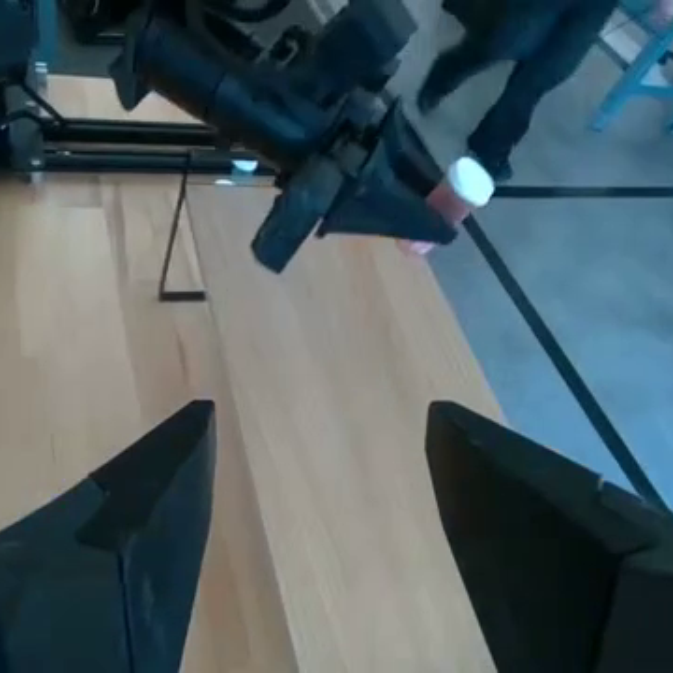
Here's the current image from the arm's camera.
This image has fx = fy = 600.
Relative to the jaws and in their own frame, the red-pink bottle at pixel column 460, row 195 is 10 centimeters right, 1 centimeter up and 24 centimeters forward.
